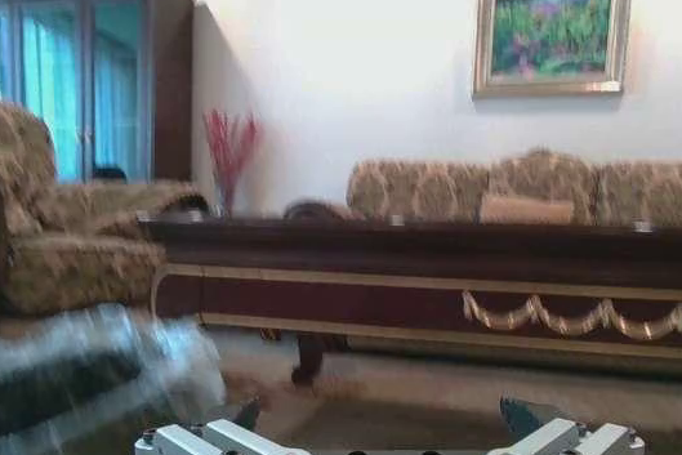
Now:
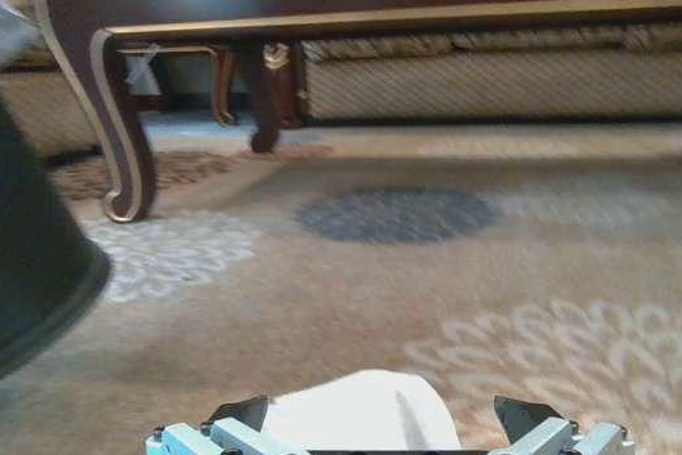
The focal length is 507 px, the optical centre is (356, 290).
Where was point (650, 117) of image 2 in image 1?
[663, 376]
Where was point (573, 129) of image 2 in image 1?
[590, 381]
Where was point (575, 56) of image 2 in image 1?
hidden
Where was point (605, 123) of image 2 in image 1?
[620, 376]
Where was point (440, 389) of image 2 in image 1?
out of view
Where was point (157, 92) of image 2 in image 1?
hidden
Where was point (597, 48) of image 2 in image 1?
hidden
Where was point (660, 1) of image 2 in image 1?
[651, 351]
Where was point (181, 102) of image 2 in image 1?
hidden
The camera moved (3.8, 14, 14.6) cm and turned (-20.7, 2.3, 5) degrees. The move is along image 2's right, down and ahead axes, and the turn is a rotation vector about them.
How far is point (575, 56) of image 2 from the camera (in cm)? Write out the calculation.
Match in image 1: hidden, so can't triangulate
Depth by eye ≈ 169.1 cm
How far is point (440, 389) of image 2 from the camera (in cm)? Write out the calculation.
Match in image 1: out of view, so can't triangulate
Depth by eye ≈ 43.2 cm
